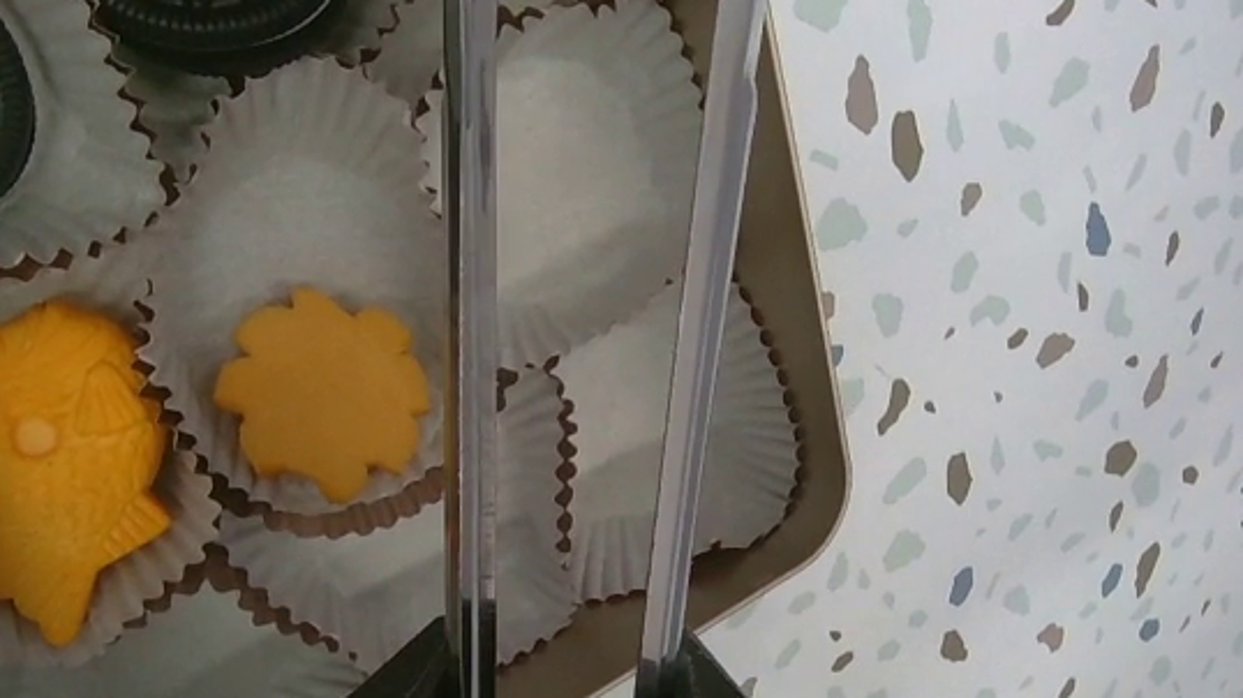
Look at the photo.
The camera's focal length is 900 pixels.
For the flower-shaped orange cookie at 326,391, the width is 3.9 centimeters.
